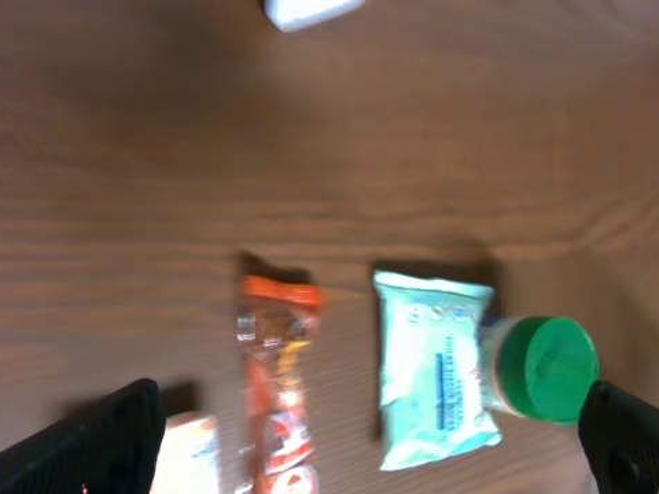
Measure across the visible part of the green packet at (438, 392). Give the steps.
Physical span ≈ 12.0 cm
Endpoints: (434, 279), (441, 459)
Span in pixels = √((441 − 434)² + (459 − 279)²) = 180 px
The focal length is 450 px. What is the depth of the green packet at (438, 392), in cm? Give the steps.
Depth = focal length × physical span ÷ span in pixels = 450 × 12.0 ÷ 180 = 30.0 cm
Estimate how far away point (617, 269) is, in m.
0.45
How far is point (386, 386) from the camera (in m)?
0.29
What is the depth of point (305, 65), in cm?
31.9
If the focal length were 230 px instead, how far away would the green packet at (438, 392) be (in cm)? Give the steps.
Depth = focal length × physical span ÷ span in pixels = 230 × 12.0 ÷ 180 = 15.3 cm
